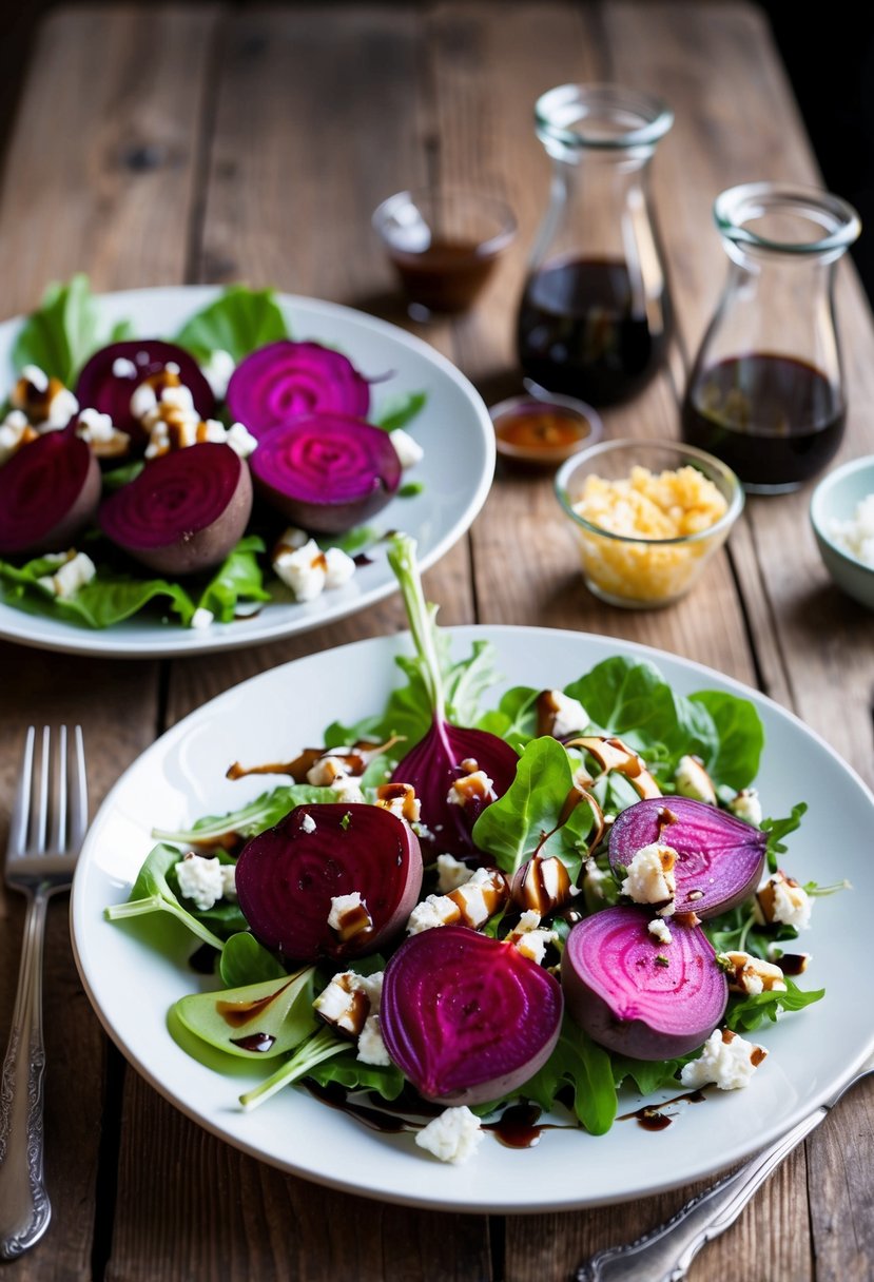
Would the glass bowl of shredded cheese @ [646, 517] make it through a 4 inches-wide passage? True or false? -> true
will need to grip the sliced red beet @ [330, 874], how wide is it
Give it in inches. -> It's about 2.4 inches across.
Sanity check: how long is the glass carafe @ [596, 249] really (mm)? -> Best guess, 149 millimetres.
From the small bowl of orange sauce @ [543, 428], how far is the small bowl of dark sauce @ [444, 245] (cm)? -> I'd say 16.3 centimetres.
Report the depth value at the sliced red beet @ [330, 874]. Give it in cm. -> About 69.8 centimetres from the camera.
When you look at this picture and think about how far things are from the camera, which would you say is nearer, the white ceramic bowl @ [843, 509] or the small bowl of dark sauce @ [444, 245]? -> The white ceramic bowl is nearer the lens.
